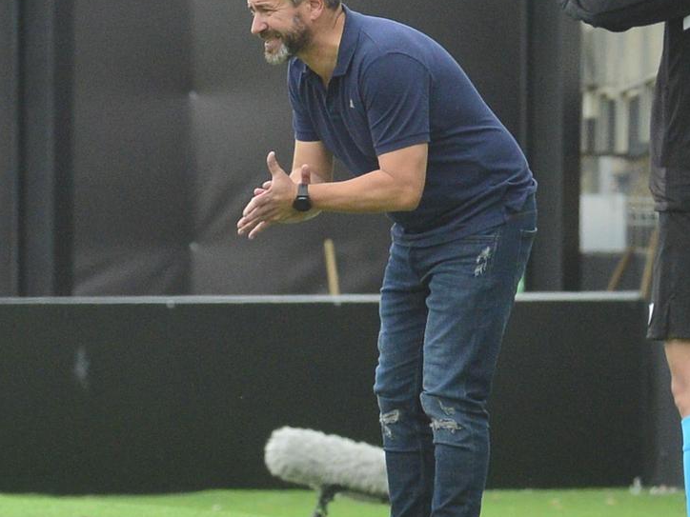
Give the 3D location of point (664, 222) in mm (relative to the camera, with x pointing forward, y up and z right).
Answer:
(7986, 84, 739)

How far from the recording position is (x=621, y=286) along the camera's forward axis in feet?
78.6

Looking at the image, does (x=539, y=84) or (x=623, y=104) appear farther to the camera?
(x=623, y=104)

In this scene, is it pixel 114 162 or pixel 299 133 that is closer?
pixel 299 133

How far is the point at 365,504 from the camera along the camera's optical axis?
59.9 feet

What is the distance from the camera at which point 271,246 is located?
21.4m

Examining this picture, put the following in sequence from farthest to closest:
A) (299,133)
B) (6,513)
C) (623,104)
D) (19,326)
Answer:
(623,104), (19,326), (6,513), (299,133)

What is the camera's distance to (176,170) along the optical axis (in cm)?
2124

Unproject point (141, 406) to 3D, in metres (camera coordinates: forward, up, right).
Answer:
(19.06, -0.81, -1.12)

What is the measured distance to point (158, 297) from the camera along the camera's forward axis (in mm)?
19715

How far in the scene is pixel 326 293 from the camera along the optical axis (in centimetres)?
2138

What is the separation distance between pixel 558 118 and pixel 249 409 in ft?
10.3

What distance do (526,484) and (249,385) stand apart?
5.47 ft

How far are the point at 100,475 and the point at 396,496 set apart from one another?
10.1 metres

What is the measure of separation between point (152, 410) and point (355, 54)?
35.0 ft

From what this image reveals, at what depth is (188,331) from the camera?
1913cm

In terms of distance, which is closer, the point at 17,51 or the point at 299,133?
the point at 299,133

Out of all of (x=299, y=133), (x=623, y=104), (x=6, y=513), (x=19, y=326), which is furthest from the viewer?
(x=623, y=104)

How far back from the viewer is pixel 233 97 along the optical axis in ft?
69.9

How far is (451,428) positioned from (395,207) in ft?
1.97

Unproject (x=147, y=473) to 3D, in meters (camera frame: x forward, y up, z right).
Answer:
(19.06, -1.18, -1.09)

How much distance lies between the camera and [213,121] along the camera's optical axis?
837 inches

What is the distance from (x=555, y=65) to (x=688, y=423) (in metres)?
13.3
